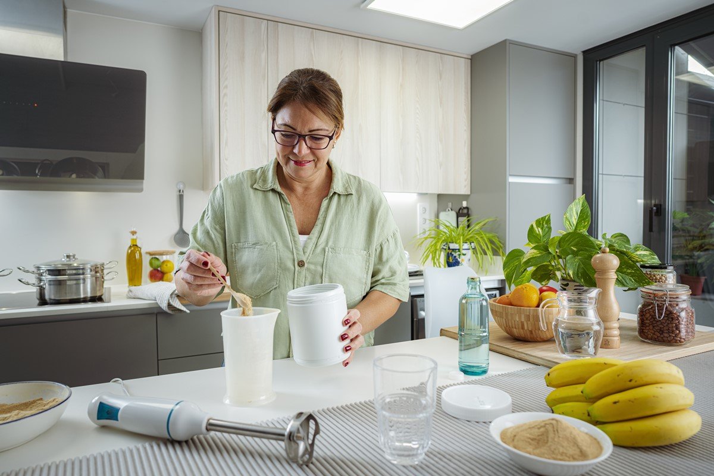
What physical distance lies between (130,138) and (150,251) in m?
0.63

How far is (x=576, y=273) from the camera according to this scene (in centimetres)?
142

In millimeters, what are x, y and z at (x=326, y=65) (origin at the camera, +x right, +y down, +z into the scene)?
(-187, -1074, 2930)

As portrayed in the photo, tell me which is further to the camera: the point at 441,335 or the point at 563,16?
the point at 563,16

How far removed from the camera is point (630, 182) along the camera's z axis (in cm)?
324

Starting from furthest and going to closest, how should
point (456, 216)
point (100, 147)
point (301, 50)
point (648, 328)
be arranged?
point (456, 216)
point (301, 50)
point (100, 147)
point (648, 328)

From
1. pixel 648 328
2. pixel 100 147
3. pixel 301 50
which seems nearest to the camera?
pixel 648 328

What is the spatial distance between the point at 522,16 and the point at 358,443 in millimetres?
2770

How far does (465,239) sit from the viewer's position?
10.3 ft

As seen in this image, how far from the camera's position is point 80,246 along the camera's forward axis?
2646 millimetres

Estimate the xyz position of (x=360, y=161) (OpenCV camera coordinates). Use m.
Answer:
(0.02, -0.50, 3.06)

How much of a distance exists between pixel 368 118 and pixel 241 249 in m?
1.85

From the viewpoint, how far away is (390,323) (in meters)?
2.81

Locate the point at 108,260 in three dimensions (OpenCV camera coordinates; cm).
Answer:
(-142, 13, 270)

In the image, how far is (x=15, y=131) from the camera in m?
2.21

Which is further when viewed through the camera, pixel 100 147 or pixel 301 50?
pixel 301 50

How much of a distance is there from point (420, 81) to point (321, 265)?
2.21 m

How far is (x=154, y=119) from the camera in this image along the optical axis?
9.29 ft

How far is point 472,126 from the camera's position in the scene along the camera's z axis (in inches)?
138

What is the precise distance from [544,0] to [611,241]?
1741 millimetres

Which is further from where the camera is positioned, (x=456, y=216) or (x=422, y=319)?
(x=456, y=216)

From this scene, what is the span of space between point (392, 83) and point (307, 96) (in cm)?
197

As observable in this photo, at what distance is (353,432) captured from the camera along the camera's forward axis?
0.81m
